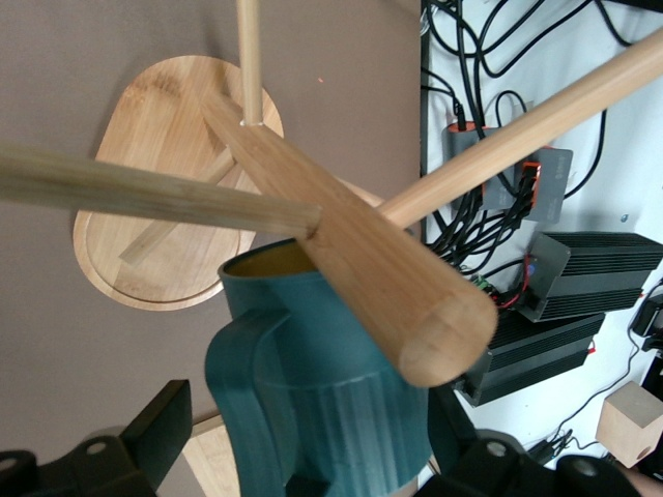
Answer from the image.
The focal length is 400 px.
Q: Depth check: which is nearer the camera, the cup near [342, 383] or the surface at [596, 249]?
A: Comparing the cup near [342, 383] and the surface at [596, 249], the smaller distance from the camera belongs to the cup near [342, 383].
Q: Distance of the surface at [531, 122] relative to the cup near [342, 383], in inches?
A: Measured point to point, the cup near [342, 383] and the surface at [531, 122] are 3.9 in apart.
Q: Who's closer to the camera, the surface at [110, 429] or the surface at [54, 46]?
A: In this photo, of the surface at [110, 429] and the surface at [54, 46], the one closer to the camera is the surface at [54, 46].
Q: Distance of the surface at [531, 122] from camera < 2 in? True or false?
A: False
